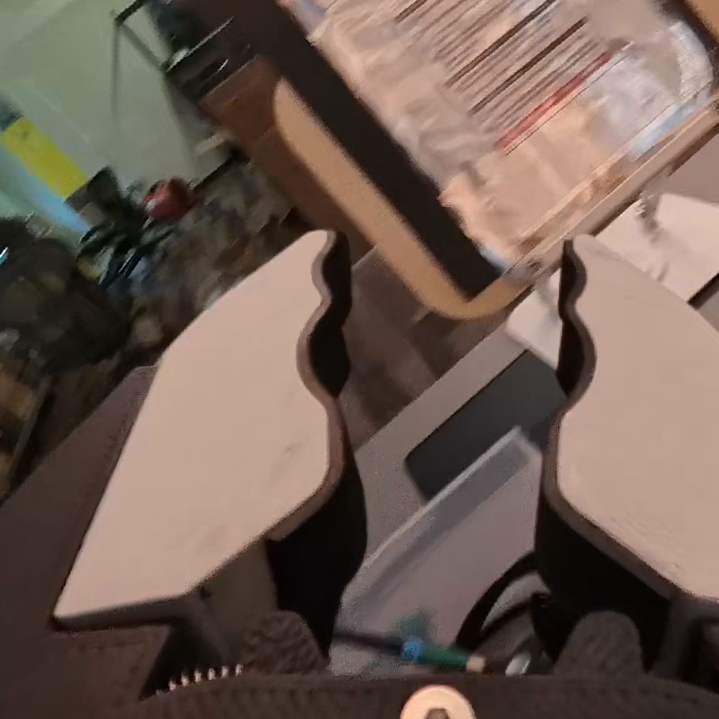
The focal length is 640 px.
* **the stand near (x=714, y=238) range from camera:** 21 in
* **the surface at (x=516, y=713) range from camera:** 2 in
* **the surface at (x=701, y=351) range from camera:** 3 in
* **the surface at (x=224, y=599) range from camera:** 3 in
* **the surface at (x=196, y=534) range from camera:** 3 in
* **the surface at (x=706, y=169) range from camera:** 24 in
